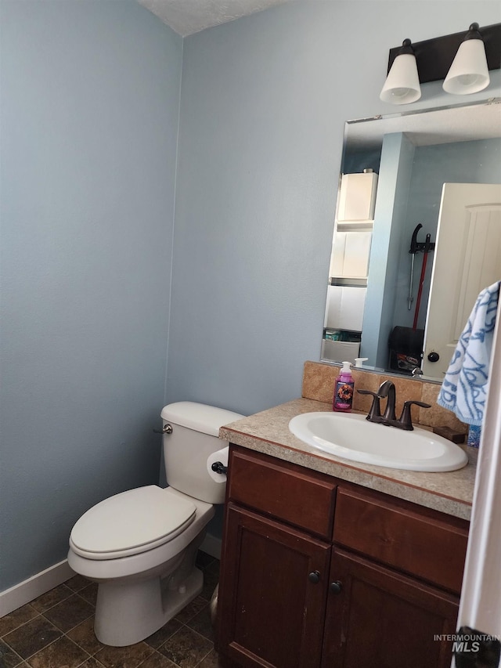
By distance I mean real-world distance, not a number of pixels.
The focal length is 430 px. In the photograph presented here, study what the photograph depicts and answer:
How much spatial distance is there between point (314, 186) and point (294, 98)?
38 centimetres

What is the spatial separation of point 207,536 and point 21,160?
1.78 m

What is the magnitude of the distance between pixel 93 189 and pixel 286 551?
1504 millimetres

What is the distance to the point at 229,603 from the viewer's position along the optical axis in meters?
1.34

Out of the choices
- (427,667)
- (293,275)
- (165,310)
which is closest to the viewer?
(427,667)

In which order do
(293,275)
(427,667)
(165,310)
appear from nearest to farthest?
(427,667) → (293,275) → (165,310)

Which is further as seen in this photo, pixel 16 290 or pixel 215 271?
pixel 215 271

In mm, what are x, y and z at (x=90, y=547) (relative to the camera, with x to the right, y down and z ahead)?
(-516, 688, 1396)

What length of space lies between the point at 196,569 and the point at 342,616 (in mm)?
973

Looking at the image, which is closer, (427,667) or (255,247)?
(427,667)

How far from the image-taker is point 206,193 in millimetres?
2027

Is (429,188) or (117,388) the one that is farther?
(117,388)

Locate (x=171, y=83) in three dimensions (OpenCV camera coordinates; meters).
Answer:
(-0.37, -1.17, 2.03)

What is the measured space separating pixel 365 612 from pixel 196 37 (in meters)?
2.34

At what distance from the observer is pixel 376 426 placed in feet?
4.62

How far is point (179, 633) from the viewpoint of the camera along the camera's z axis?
1.60m

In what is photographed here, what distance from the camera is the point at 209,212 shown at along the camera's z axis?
2.02m

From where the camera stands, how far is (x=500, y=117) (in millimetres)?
1378

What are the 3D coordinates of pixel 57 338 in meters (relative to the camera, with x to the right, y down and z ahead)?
(-0.76, 0.02, 1.70)

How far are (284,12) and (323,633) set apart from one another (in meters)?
2.19

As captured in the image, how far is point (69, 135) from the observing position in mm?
1646

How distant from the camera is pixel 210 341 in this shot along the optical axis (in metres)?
2.06

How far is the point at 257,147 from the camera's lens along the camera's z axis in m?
1.86
